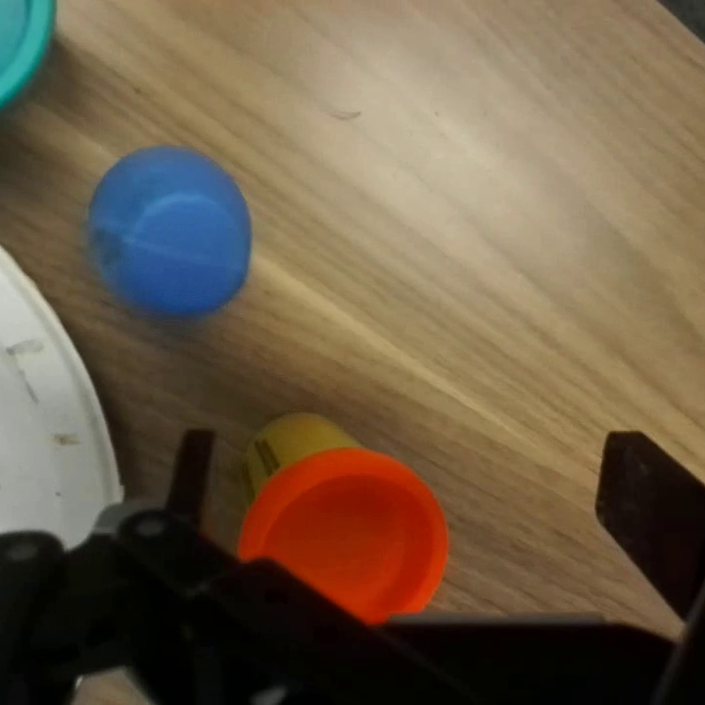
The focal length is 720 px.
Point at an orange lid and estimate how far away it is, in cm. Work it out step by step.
Location: (345, 520)
Edges: (266, 483), (443, 572)
Apparent size = √((443 − 266)² + (572 − 483)²) = 198 px
Physical size ≈ 5.0 cm
Distance from the camera = focal length × physical size / apparent size = 720 × 5.0 / 198 = 18.2 cm
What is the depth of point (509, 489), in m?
0.24
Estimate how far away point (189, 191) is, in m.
0.12
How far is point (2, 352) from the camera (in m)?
0.18
